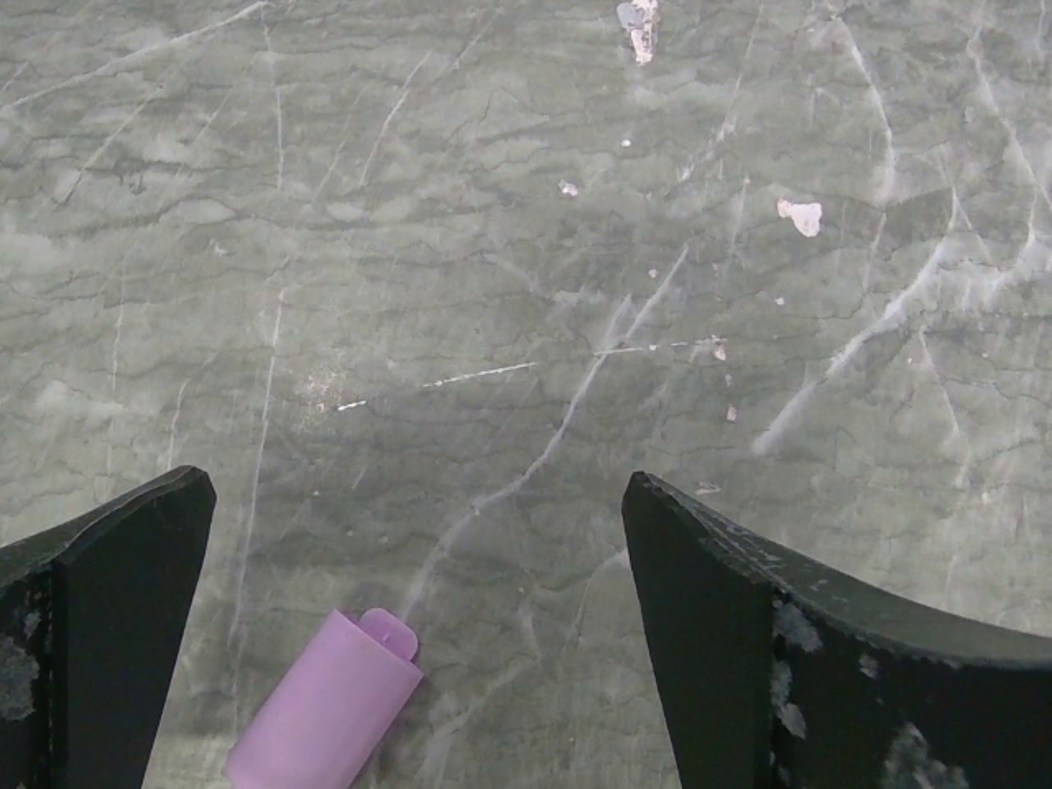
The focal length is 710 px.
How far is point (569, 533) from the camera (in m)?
0.168
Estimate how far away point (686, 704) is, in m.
0.110
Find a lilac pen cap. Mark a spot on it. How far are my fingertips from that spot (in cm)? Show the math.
Where the fingertips would meet: at (416, 482), depth ≈ 14.9 cm
Lilac pen cap: at (326, 710), depth ≈ 14.1 cm
Ahead = object depth - fingertip depth = 14.1 - 14.9 = -0.8 cm
Right of the fingertips ≈ -1.8 cm
Down from the fingertips ≈ 4.5 cm
Distance = √(ahead² + right² + down²) = √((-0.8)² + (-1.8)² + 4.5²) = 4.9 cm
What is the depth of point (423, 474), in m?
0.173
